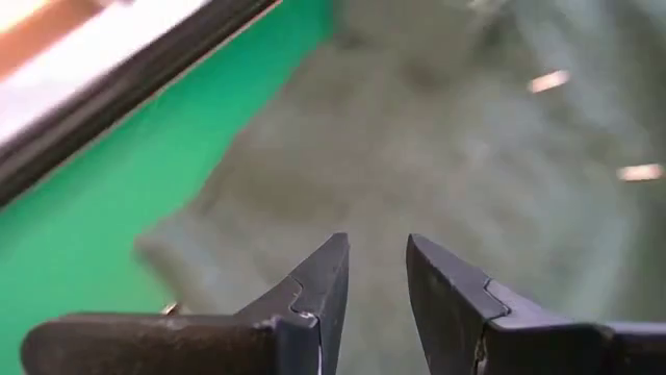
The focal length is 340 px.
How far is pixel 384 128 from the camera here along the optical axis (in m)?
0.257

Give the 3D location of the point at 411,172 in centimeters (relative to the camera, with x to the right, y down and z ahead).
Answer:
(5.5, -1.4, 24.5)

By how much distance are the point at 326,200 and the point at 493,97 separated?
161mm

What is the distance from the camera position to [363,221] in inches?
9.09

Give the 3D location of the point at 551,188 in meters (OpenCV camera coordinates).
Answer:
(0.160, -0.002, 0.248)

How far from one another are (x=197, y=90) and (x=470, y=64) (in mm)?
218

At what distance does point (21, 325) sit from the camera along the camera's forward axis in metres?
0.189

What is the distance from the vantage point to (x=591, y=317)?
22.1 centimetres

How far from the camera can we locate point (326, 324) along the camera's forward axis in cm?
6.6

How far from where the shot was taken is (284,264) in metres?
0.213

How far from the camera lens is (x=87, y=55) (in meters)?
0.242

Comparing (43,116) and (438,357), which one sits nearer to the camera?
(438,357)

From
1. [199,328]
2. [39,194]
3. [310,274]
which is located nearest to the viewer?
[199,328]

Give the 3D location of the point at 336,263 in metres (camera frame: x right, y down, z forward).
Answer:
(0.000, 0.017, 0.081)

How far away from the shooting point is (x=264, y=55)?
0.267 m

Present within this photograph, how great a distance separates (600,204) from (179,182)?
30.7 cm

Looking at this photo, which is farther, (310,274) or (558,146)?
(558,146)

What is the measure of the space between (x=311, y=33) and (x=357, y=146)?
0.353 ft

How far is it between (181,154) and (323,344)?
206 mm

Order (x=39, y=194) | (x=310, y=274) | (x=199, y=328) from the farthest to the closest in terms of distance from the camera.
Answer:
(x=39, y=194)
(x=310, y=274)
(x=199, y=328)

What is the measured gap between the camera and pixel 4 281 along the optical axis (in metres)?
0.195

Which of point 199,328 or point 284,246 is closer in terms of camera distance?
point 199,328

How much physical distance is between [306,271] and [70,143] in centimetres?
22.9
